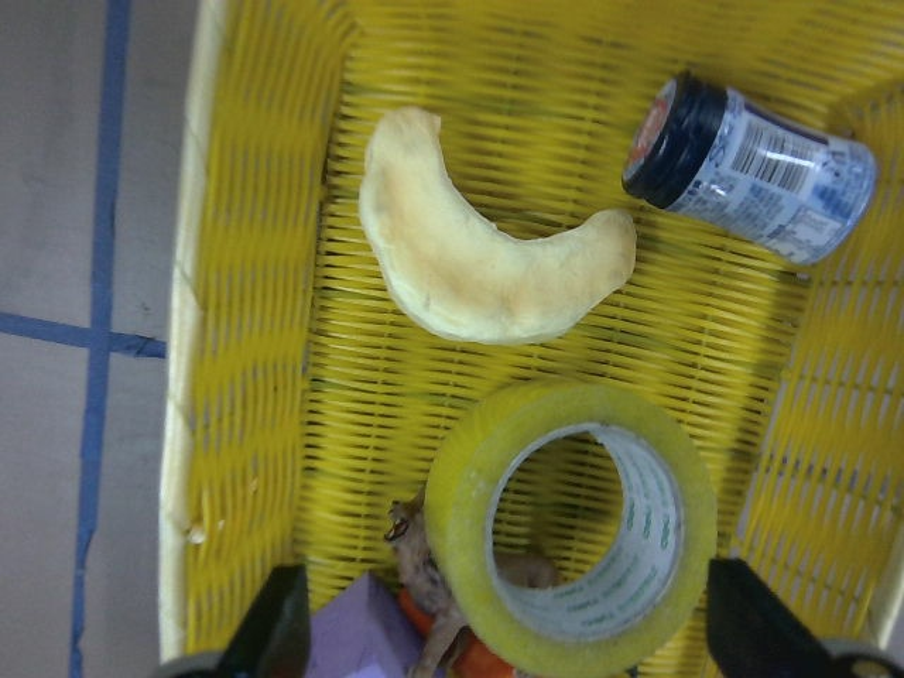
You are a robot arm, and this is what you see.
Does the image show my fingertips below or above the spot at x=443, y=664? above
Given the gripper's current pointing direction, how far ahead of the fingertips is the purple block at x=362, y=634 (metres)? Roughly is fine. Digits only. 0.11
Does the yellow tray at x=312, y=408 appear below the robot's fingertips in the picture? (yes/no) no
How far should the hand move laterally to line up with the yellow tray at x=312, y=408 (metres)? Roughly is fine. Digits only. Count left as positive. 0.08
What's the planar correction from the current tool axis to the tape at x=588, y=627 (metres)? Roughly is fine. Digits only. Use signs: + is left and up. [-0.04, -0.06]
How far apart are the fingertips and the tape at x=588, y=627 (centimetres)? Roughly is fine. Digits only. 11
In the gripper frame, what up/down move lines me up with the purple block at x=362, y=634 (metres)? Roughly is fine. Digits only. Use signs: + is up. -0.08
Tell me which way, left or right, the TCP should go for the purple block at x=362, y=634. left
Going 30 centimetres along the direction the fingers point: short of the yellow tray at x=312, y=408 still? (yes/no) no
